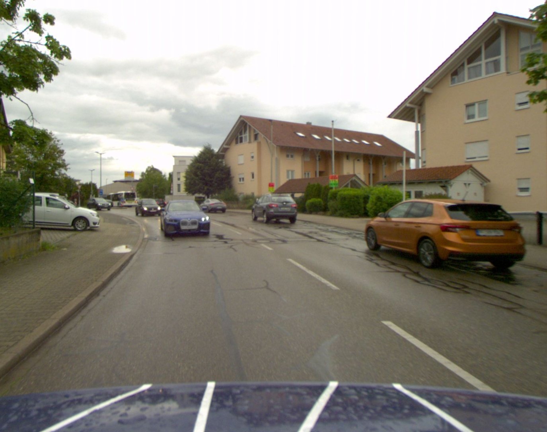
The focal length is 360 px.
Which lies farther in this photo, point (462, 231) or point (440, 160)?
point (440, 160)

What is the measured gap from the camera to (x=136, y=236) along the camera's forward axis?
1489 centimetres

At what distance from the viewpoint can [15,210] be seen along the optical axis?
30.8ft

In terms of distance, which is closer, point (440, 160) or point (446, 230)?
point (446, 230)

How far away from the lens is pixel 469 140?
2820 centimetres

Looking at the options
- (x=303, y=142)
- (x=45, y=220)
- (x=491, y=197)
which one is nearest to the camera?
(x=45, y=220)

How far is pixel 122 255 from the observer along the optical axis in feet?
32.6

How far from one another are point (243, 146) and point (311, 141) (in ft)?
31.2

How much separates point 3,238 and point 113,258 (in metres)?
2.69

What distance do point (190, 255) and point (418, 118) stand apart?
26361 mm

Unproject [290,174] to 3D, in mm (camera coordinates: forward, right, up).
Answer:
(48064, 1763, 5461)

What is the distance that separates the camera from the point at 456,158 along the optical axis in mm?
28932

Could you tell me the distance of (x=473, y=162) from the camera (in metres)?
28.2

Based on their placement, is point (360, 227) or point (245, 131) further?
point (245, 131)

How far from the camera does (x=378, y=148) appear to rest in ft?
197

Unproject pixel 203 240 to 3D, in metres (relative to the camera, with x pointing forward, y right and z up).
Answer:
(13.54, -2.74, -0.91)

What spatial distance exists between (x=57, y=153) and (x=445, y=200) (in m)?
45.4

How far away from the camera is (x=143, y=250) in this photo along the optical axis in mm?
11029

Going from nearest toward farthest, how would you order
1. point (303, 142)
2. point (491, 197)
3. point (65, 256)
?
point (65, 256)
point (491, 197)
point (303, 142)

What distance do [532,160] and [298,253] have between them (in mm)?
21694

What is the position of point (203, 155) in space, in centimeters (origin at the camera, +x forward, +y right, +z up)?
(5178, -1064, 879)

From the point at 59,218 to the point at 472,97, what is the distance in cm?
2789

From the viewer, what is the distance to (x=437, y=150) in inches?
1175
